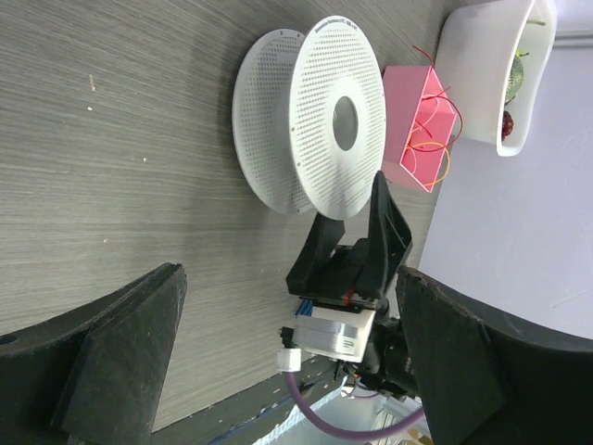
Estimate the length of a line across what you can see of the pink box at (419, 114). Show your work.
Real size ≈ 19.3 cm
Opposite edges: (418, 188), (420, 67)
Size in the image = sqrt((420 - 418)^2 + (188 - 67)^2) = 121 px
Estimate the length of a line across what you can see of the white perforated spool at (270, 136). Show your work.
Real size ≈ 18.3 cm
Opposite edges: (265, 35), (274, 210)
Size in the image = sqrt((274 - 265)^2 + (210 - 35)^2) = 175 px
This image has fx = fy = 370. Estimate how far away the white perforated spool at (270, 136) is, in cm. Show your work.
Distance from the camera = focal length * real size / size in the image = 370 * 18.3 / 175 = 38.7 cm
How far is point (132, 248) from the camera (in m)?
0.312
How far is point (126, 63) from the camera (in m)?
0.268
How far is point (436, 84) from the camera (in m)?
0.561
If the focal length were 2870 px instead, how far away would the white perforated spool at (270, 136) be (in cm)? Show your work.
Distance from the camera = focal length * real size / size in the image = 2870 * 18.3 / 175 = 300.1 cm
